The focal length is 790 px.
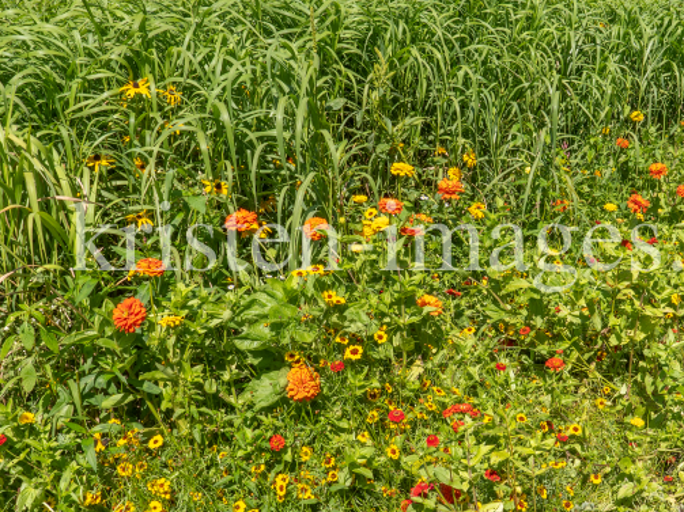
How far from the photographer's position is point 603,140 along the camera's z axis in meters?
3.70

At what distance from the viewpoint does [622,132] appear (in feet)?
12.9

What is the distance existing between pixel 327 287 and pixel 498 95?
160 centimetres

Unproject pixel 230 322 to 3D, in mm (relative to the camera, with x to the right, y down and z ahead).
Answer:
(-297, 183, 2248)

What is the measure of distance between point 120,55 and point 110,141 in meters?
0.31

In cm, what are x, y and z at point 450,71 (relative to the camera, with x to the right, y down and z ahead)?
(50, -84, 355)

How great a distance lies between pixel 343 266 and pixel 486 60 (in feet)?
5.84

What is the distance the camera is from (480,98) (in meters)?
3.54

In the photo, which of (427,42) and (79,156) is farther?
(427,42)

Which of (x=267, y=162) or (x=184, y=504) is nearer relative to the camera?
(x=184, y=504)

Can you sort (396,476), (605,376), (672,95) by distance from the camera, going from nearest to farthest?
(396,476) → (605,376) → (672,95)

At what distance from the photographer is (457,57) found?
12.0 feet

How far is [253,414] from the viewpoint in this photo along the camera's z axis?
7.47 feet

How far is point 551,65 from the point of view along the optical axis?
3783 mm

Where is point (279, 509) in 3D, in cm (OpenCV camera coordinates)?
(-16, 69, 220)

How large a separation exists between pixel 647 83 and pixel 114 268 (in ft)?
9.74

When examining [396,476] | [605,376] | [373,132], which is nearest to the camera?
[396,476]

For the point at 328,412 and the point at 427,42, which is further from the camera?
the point at 427,42

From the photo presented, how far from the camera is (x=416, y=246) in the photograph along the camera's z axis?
265cm

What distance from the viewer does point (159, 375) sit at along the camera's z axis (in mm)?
2238

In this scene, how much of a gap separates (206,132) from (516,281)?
47.4 inches

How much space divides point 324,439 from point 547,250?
2.93ft

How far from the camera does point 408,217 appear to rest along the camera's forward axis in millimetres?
2832
